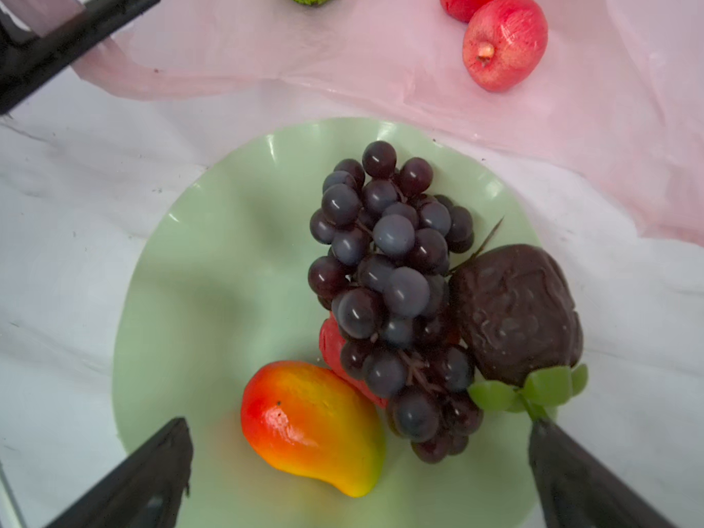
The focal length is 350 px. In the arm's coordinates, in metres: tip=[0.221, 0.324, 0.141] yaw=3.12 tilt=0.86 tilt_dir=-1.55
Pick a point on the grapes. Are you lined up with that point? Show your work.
Grapes: pixel (395, 283)
Where the gripper would land if lowered straight down: (359, 418)
Error right in the picture ≈ 0.015 m
Error up in the picture ≈ 0.046 m
Picture right, in the arm's axes = (cos(yaw), sin(yaw)) = (cos(3.12), sin(3.12)) = (-1.000, 0.022)
Picture up, in the arm's axes = (-sin(yaw), cos(yaw)) = (-0.022, -1.000)
Move = error right × picture right + error up × picture up = 0.015 × (-1.000, 0.022) + 0.046 × (-0.022, -1.000) = (-0.016, -0.046) m
New position = tip + move = (0.221, 0.324) + (-0.016, -0.046) = (0.205, 0.278) m
Distance to move = √((-0.016)² + (-0.046)²) = 0.049 m
Lined up (within 0.02 m)? 0.049 ≥ 0.02, so no
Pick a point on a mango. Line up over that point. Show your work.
Mango: pixel (311, 425)
Where the gripper would land if lowered straight down: (359, 418)
Error right in the picture ≈ -0.024 m
Error up in the picture ≈ -0.003 m
Picture right, in the arm's axes = (cos(yaw), sin(yaw)) = (cos(3.12), sin(3.12)) = (-1.000, 0.022)
Picture up, in the arm's axes = (-sin(yaw), cos(yaw)) = (-0.022, -1.000)
Move = error right × picture right + error up × picture up = -0.024 × (-1.000, 0.022) + (-0.003) × (-0.022, -1.000) = (0.024, 0.002) m
New position = tip + move = (0.221, 0.324) + (0.024, 0.002) = (0.245, 0.326) m
Distance to move = √(0.024² + 0.002²) = 0.024 m
Already lined up (within 0.02 m)? 0.024 ≥ 0.02, so no
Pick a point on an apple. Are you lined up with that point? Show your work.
Apple: pixel (506, 40)
Where the gripper would land if lowered straight down: (359, 418)
Error right in the picture ≈ 0.106 m
Error up in the picture ≈ 0.225 m
Picture right, in the arm's axes = (cos(yaw), sin(yaw)) = (cos(3.12), sin(3.12)) = (-1.000, 0.022)
Picture up, in the arm's axes = (-sin(yaw), cos(yaw)) = (-0.022, -1.000)
Move = error right × picture right + error up × picture up = 0.106 × (-1.000, 0.022) + 0.225 × (-0.022, -1.000) = (-0.111, -0.223) m
New position = tip + move = (0.221, 0.324) + (-0.111, -0.223) = (0.110, 0.101) m
Distance to move = √((-0.111)² + (-0.223)²) = 0.249 m
Lined up (within 0.02 m)? 0.249 ≥ 0.02, so no
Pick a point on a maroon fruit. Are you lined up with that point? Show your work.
Maroon fruit: pixel (516, 312)
Where the gripper would land if lowered straight down: (359, 418)
Error right in the picture ≈ 0.064 m
Error up in the picture ≈ 0.037 m
Picture right, in the arm's axes = (cos(yaw), sin(yaw)) = (cos(3.12), sin(3.12)) = (-1.000, 0.022)
Picture up, in the arm's axes = (-sin(yaw), cos(yaw)) = (-0.022, -1.000)
Move = error right × picture right + error up × picture up = 0.064 × (-1.000, 0.022) + 0.037 × (-0.022, -1.000) = (-0.065, -0.036) m
New position = tip + move = (0.221, 0.324) + (-0.065, -0.036) = (0.156, 0.288) m
Distance to move = √((-0.065)² + (-0.036)²) = 0.074 m
Lined up (within 0.02 m)? 0.074 ≥ 0.02, so no
